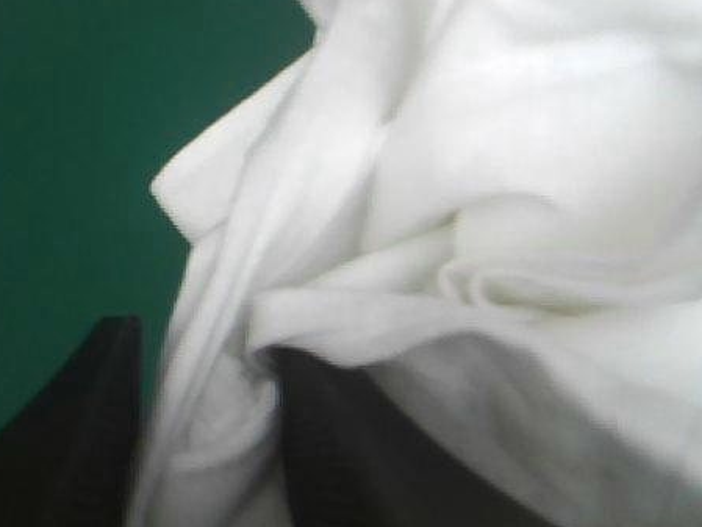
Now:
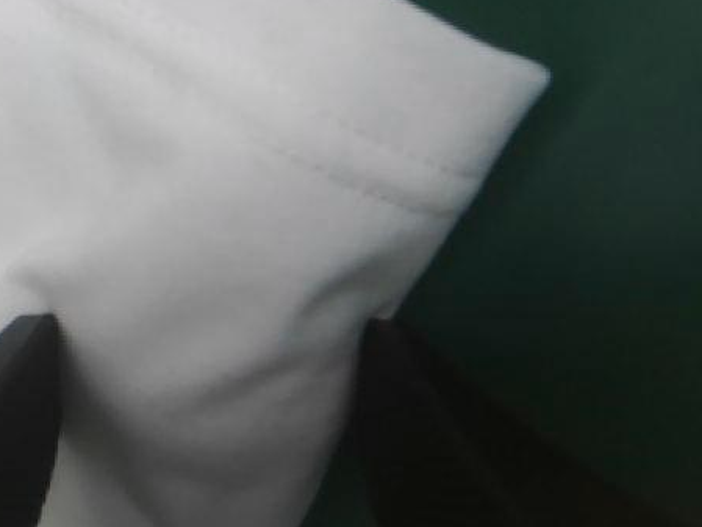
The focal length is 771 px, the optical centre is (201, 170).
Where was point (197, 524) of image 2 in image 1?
out of view
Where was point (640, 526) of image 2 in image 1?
on the gripper
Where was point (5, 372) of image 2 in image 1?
on the gripper
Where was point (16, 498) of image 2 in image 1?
on the gripper
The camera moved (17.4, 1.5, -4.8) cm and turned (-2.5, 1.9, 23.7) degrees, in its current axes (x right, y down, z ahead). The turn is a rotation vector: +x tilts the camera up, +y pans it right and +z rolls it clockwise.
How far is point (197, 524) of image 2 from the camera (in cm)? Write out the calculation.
In image 1: out of view, so can't triangulate
Estimated depth ≈ 12.6 cm
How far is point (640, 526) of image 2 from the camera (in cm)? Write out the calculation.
In image 1: it moves with the camera, so can't triangulate
Estimated depth ≈ 6.9 cm
